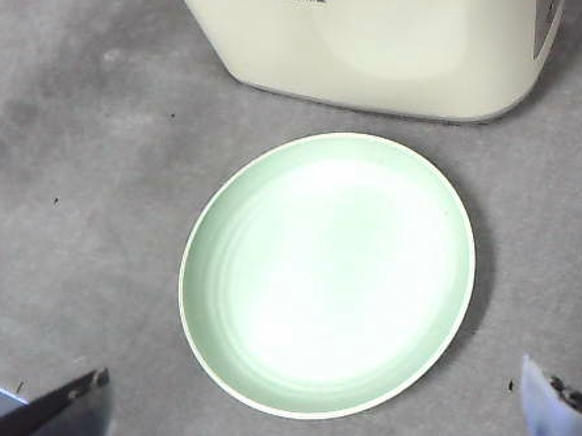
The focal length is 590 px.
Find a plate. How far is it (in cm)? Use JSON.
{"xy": [329, 264], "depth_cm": 40.6}
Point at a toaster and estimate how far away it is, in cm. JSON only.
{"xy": [407, 36], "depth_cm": 34.1}
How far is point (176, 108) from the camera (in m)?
0.500
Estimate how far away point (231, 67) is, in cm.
45.3
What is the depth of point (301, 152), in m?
0.425
